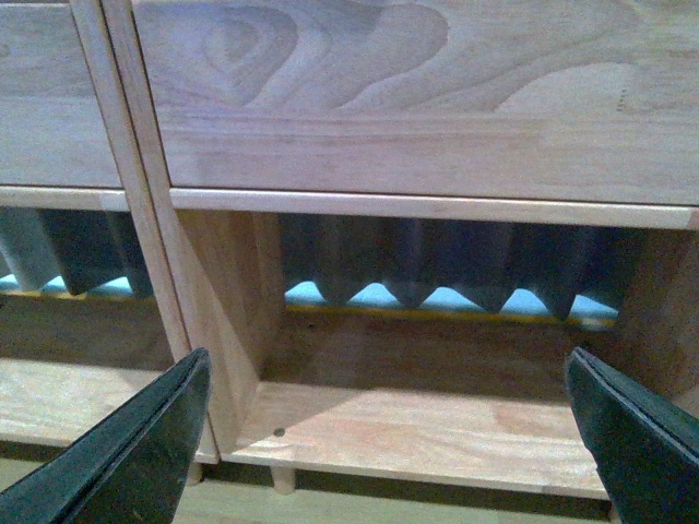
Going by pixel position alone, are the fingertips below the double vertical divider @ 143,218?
yes

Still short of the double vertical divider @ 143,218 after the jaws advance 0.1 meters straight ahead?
yes

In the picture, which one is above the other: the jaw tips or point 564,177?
point 564,177

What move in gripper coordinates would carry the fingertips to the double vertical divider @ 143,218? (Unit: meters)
left by 0.185 meters, down by 0.080 meters, forward by 0.265 meters

